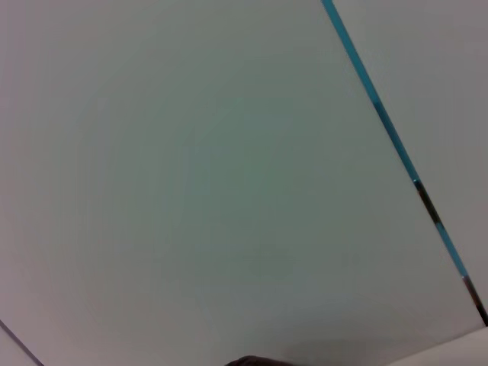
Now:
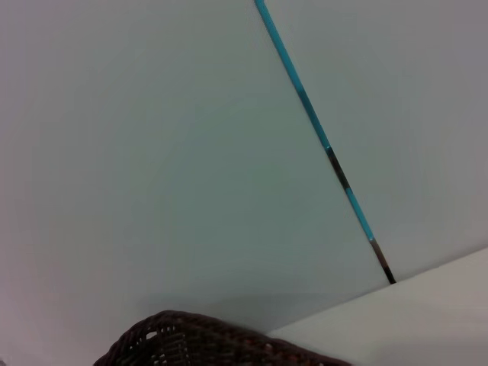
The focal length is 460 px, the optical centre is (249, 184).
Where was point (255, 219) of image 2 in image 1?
[164, 188]
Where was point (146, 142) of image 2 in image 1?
[33, 103]
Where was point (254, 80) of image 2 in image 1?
[152, 30]
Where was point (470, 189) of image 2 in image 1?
[386, 149]
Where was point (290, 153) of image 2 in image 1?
[197, 114]
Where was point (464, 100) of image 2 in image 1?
[377, 52]
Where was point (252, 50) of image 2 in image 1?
out of view
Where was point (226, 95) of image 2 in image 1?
[122, 47]
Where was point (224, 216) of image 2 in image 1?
[130, 186]
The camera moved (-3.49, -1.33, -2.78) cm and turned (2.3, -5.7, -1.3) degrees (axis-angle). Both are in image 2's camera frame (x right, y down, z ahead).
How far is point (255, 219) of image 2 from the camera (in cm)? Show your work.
Same point in image 1: (164, 188)
Lens distortion: small
With the camera's turn undone = (164, 188) rotated by (-2.3, 5.7, 1.3) degrees = (210, 205)
Shift in x = 210 - 255 = -45 px
Pixels from centre = 210 - 249 = -39 px
Depth = (focal length * move right - pixels from centre * move ahead) / shift = (460 * (-3.49) - (-39) * (-2.78)) / (-45) = (-1605.4 - 108.42) / (-45) = -1713.82 / (-45) = 38.1 cm
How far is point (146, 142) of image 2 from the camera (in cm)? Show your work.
Same point in image 1: (33, 103)
Lens distortion: small
With the camera's turn undone = (33, 103) rotated by (-2.3, 5.7, 1.3) degrees = (89, 121)
Shift in x = 89 - 146 = -57 px
Pixels from centre = 89 - 249 = -160 px
Depth = (focal length * move right - pixels from centre * move ahead) / shift = (460 * (-3.49) - (-160) * (-2.78)) / (-57) = (-1605.4 - 444.8) / (-57) = -2050.2 / (-57) = 36.0 cm
